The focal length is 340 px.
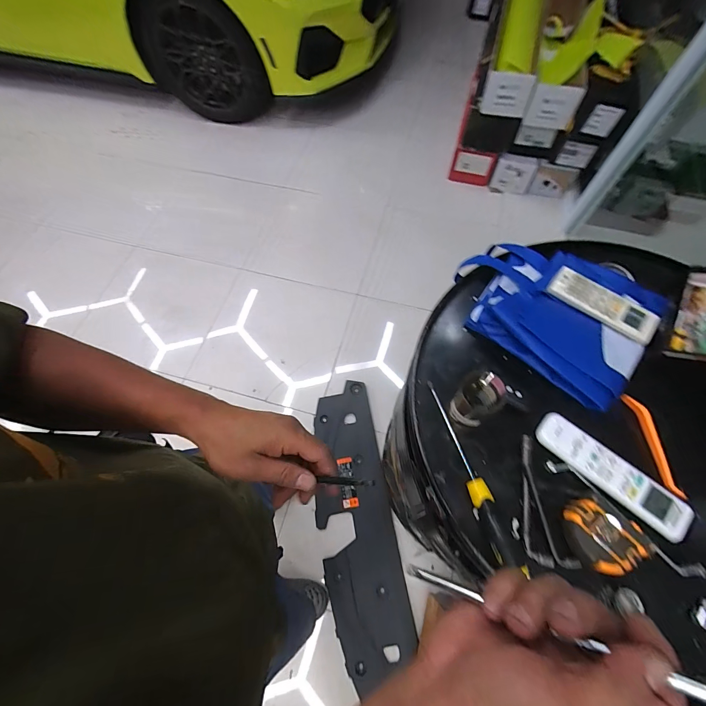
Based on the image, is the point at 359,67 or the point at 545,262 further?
the point at 359,67

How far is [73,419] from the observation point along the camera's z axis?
322 millimetres

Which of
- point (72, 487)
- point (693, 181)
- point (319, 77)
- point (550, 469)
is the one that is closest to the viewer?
point (72, 487)

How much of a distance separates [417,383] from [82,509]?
0.40m

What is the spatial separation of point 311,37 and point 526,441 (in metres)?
2.42

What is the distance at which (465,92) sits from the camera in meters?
2.15

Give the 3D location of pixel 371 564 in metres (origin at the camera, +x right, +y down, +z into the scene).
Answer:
(0.062, 0.709, 1.134)

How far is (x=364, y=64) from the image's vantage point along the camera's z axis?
6.700 ft

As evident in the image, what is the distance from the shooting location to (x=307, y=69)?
2.09 m

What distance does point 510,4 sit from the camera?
1637mm

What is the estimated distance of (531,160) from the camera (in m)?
1.75

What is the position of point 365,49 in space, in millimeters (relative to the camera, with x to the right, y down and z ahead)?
(76, -1776, 1973)

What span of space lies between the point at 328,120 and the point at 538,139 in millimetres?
1329

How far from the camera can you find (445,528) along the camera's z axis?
1.448 feet

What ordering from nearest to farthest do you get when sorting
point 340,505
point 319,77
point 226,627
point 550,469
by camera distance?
1. point 226,627
2. point 550,469
3. point 340,505
4. point 319,77

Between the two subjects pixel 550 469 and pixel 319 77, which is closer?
pixel 550 469

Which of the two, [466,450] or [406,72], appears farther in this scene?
[406,72]

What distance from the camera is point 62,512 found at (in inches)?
7.79

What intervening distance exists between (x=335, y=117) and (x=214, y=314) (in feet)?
5.05

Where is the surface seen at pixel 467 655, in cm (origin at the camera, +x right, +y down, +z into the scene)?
(6.2, 16.4, 18.4)

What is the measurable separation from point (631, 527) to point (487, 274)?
1.281 ft

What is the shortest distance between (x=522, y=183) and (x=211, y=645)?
218.0cm

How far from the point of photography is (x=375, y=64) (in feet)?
6.86
